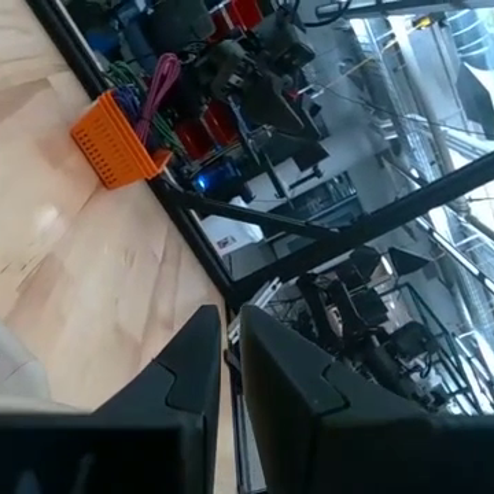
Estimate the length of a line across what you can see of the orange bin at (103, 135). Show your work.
Real size: about 10.3 cm
Opposite edges: (85, 114), (146, 178)
Apparent size = sqrt((146 - 85)^2 + (178 - 114)^2) = 88 px
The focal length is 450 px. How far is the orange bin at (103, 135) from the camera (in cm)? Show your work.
Depth = focal length * real size / apparent size = 450 * 10.3 / 88 = 52.7 cm
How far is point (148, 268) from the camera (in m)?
0.57
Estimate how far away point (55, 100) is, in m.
0.55
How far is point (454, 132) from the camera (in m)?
3.75
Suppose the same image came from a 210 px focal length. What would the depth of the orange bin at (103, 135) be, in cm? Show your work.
Depth = focal length * real size / apparent size = 210 * 10.3 / 88 = 24.6 cm
